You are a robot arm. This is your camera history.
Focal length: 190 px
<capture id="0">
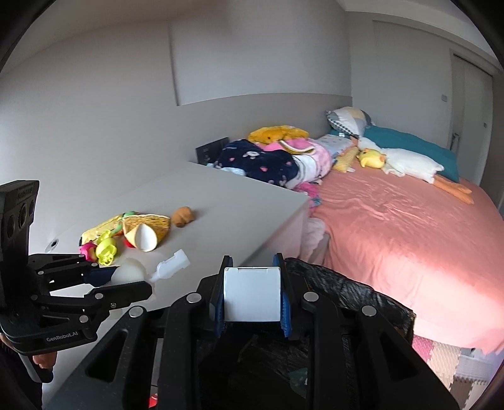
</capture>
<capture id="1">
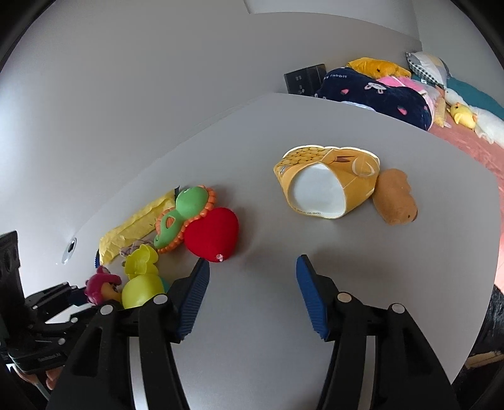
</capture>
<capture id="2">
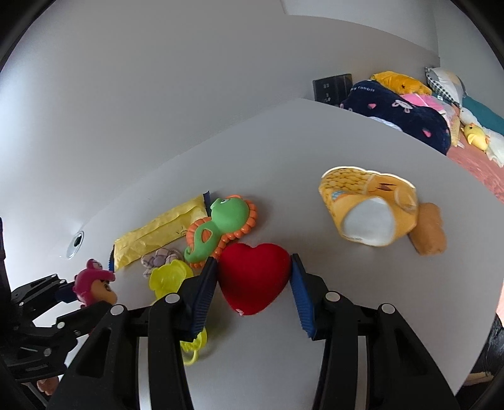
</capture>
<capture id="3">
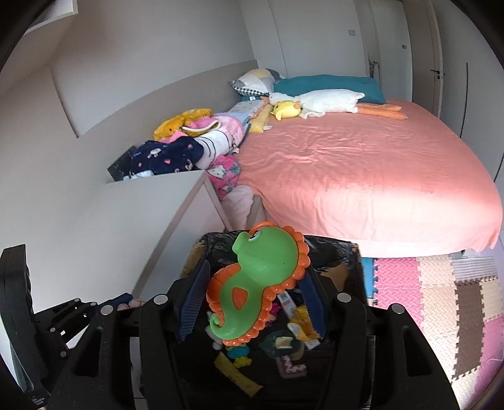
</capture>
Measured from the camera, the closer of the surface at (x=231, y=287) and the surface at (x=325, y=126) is the surface at (x=231, y=287).
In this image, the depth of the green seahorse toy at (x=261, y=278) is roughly 0.100 metres.
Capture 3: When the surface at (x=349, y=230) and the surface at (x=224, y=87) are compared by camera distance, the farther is the surface at (x=224, y=87).
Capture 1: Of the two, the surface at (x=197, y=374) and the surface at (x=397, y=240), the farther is the surface at (x=397, y=240).
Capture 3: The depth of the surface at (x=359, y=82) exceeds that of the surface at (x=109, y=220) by 0.881 metres.
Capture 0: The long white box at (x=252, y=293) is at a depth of 0.083 metres.
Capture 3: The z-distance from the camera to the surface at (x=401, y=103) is 1.216 metres.
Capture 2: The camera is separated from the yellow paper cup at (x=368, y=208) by 0.109 metres.
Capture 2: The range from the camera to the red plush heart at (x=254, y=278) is 0.101 metres.
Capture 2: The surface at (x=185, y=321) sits 0.068 metres from the camera.
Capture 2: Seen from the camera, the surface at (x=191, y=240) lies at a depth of 0.161 metres.
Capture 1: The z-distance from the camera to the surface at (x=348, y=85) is 0.338 metres.
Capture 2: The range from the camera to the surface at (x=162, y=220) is 0.191 metres.
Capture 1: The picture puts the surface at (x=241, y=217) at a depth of 0.176 metres.
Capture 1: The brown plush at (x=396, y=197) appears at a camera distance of 0.111 metres.
